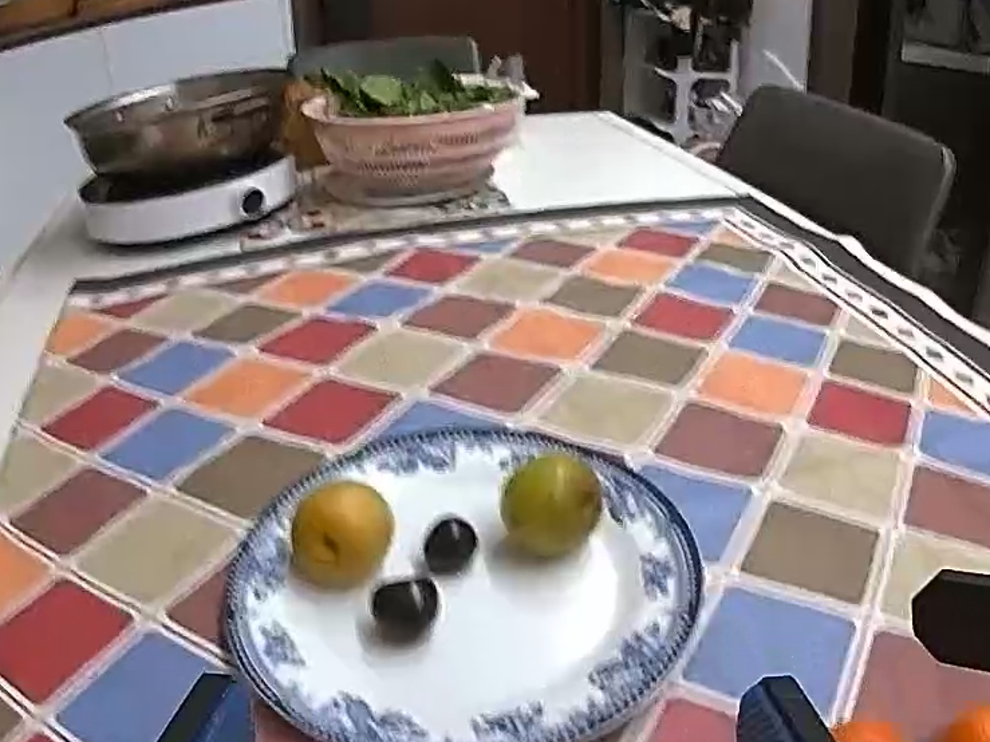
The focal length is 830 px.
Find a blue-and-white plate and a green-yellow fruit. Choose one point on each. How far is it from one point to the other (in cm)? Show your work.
Blue-and-white plate: pixel (531, 662), depth ≈ 34.3 cm
Green-yellow fruit: pixel (344, 523), depth ≈ 36.3 cm
Gap across the image ≈ 10.0 cm
Depth gap = 36.3 − 34.3 = 2.0 cm
Straight-line distance = √(gap across the image² + depth gap²) = √(10.0² + 2.0²) = 10.2 cm
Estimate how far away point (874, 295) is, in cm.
65.6
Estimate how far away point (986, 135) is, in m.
1.45
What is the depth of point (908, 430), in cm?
48.4
